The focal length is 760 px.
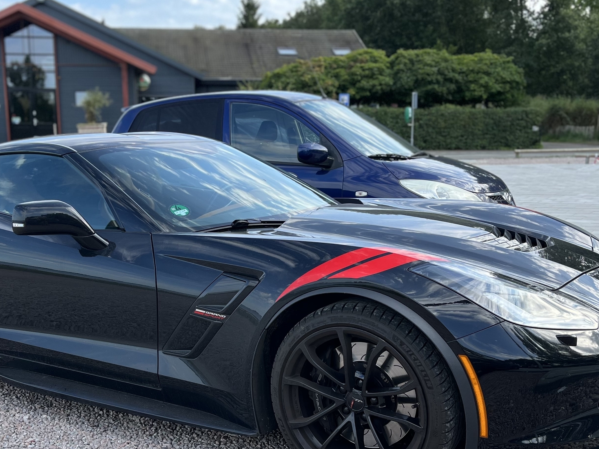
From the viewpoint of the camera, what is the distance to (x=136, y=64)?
111 ft

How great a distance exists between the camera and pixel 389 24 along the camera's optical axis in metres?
56.9

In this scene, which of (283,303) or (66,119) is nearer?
(283,303)

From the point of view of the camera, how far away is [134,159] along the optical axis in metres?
3.64

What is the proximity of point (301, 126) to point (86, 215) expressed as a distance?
3546 mm

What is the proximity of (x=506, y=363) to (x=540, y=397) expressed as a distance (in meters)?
0.17

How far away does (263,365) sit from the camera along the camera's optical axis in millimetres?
2942

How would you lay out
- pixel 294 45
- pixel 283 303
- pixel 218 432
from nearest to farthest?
pixel 283 303 → pixel 218 432 → pixel 294 45

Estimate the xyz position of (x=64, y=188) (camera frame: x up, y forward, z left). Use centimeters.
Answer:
(17, 359, 112)

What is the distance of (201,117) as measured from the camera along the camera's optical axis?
23.8 ft

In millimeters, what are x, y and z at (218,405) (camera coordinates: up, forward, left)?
(-738, 3030, 329)

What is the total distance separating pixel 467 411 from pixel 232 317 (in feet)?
3.15

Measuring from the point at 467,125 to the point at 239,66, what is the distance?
44.3 feet

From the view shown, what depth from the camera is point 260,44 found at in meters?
42.2

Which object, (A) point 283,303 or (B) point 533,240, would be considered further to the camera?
(B) point 533,240

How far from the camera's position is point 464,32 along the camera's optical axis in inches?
2301

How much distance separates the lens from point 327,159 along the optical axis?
6417 millimetres

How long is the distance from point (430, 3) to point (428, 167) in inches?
2080

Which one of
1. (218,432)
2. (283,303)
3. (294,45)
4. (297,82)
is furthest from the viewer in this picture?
(294,45)

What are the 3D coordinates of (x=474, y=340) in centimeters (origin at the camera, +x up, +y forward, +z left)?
(-39, 255, -59)

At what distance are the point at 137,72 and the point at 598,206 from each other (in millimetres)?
27727

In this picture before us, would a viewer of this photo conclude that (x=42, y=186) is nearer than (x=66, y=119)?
Yes

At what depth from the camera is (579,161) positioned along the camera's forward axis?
907 inches
